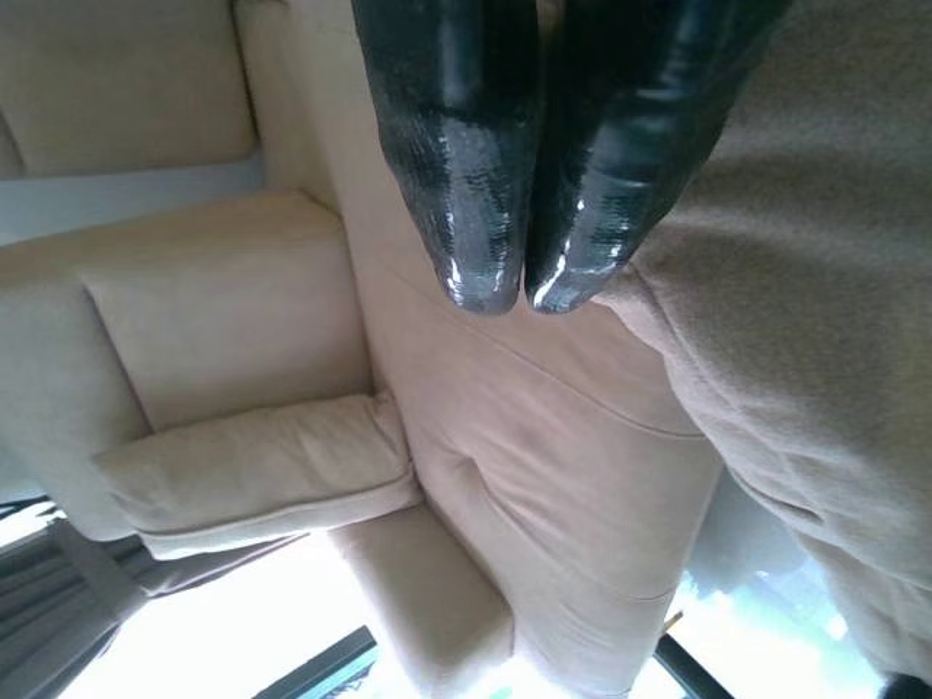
Please report the distance between the lens and the pillow at x=264, y=474. I need it in millimeters. Reply in plain English.
Answer:
I'd estimate 933 millimetres.
What's the pillow at x=264, y=474's width? I need it in millimeters. Reply in plain English.
Answer:
My estimate is 223 millimetres.
Figure out the length of the pillow at x=264, y=474. I need it in millimeters. Reply in plain English.
Answer:
461 millimetres.
